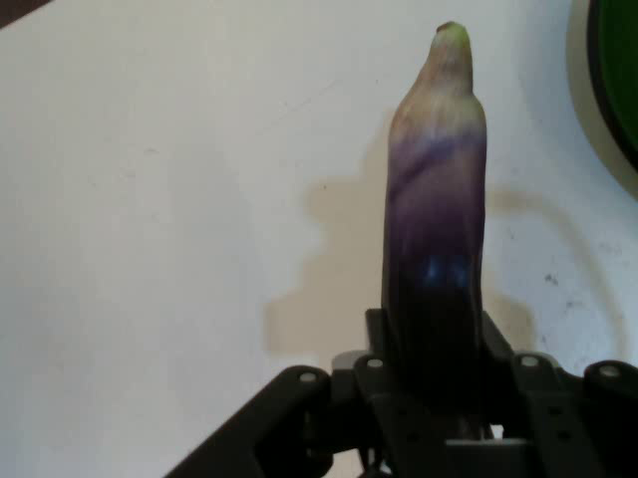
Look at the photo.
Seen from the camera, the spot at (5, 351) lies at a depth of 0.399 metres.
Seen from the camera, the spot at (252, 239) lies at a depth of 0.360 metres.
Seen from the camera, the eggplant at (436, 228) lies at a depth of 0.154 metres.
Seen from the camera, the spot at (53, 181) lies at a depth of 0.403 metres.
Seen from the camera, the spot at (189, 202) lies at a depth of 0.374 metres.
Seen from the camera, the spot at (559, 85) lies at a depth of 0.322 metres.
